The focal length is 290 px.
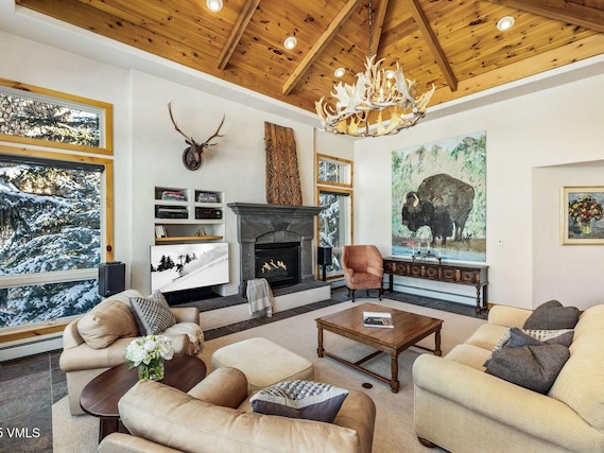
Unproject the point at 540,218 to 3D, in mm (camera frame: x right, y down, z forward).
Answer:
(3978, -144, 4815)

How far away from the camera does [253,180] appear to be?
5434 mm

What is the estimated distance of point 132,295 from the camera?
300cm

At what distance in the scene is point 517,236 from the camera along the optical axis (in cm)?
493

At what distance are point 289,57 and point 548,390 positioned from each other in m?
5.30

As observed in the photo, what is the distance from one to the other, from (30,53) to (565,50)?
7.06 metres

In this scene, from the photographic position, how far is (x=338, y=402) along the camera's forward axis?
121cm

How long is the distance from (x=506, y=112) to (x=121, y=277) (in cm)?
651

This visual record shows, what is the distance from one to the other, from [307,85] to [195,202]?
10.1 ft

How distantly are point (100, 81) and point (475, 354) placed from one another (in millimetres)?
5353

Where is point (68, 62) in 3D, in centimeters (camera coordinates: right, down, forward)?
(-298, -210, 371)

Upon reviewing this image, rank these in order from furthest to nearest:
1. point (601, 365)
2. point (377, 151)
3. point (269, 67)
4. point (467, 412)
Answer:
point (377, 151) > point (269, 67) > point (467, 412) > point (601, 365)

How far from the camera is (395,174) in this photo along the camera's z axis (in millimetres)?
6504

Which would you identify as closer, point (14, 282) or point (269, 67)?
point (14, 282)

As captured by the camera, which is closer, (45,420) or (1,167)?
(45,420)

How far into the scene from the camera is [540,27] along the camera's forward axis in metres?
4.05

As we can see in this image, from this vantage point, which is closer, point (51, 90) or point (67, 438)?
point (67, 438)

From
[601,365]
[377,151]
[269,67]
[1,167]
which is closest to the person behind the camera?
[601,365]

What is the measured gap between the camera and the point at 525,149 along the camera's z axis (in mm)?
4816

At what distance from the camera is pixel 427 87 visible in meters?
5.53

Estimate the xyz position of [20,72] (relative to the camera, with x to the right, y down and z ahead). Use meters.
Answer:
(-3.29, -1.80, 3.41)

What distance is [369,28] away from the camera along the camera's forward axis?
4676 millimetres

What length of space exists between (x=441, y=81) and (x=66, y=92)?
19.2 ft
